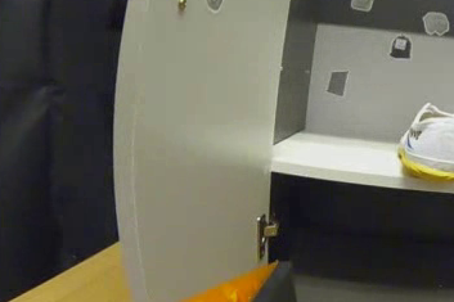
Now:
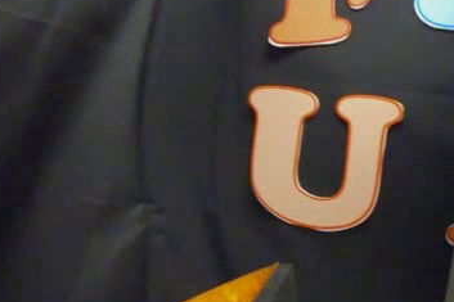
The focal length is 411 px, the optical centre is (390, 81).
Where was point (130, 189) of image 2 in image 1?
[37, 72]
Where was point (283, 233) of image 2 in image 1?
hidden
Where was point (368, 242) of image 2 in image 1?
hidden
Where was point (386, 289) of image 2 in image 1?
hidden
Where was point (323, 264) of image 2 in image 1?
hidden
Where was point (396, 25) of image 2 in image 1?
out of view
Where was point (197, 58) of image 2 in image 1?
out of view
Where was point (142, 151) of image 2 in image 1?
[48, 38]
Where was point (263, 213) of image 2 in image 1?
hidden
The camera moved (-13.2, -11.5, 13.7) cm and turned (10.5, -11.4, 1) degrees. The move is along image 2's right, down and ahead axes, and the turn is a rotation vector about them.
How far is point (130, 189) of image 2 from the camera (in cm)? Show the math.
Match in image 1: (37, 72)
Lens distortion: too large to triangulate
Depth: about 66.7 cm
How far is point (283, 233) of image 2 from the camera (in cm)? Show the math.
Match in image 1: hidden, so can't triangulate
Depth: about 77.6 cm
